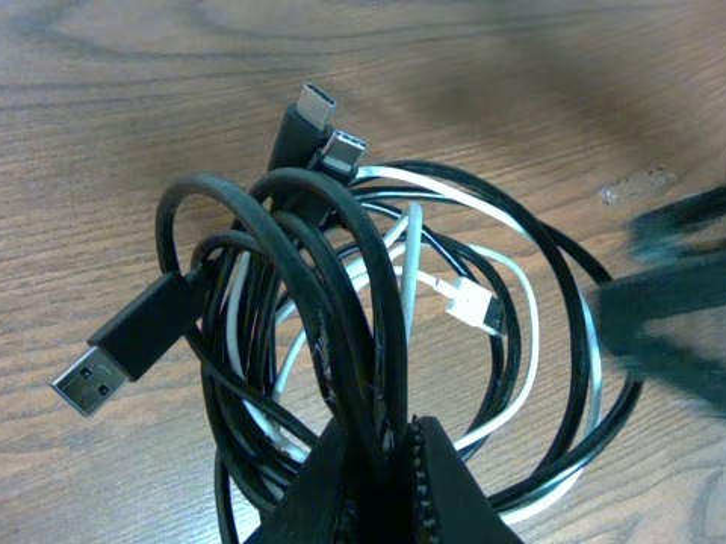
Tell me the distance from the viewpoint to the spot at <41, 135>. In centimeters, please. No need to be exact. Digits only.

30

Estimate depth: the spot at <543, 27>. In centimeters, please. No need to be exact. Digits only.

39

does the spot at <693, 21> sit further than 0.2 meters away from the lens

yes

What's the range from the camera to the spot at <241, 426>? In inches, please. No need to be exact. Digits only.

6

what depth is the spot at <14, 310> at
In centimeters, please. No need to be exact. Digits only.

28

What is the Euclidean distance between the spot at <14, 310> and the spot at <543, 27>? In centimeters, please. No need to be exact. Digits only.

42

